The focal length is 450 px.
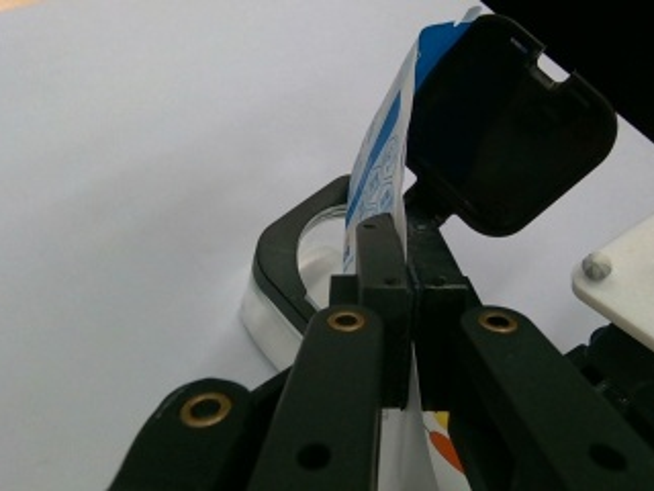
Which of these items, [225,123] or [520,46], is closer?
[520,46]

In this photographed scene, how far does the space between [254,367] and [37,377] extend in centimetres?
9.8

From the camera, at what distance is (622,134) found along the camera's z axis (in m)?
0.42

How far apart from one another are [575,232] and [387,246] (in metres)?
0.31

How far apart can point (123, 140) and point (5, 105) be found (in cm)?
6.7

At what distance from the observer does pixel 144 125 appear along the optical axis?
0.939 feet

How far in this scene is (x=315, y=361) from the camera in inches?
2.58

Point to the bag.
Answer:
(381, 170)

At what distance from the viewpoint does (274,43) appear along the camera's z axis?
0.35 m

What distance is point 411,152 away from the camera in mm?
202

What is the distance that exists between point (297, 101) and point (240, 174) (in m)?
0.08

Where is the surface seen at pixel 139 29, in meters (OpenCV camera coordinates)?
(-0.133, -0.154, 0.322)

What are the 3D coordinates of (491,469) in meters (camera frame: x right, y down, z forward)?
(0.025, 0.035, 0.067)

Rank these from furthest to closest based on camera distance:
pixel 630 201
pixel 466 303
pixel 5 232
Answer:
1. pixel 630 201
2. pixel 5 232
3. pixel 466 303

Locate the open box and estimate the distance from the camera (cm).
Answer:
(276, 262), 17.6 cm

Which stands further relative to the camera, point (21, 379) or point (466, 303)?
point (21, 379)

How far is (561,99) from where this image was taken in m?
0.15

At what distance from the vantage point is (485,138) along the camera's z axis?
0.18 m

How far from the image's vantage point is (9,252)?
0.23 meters
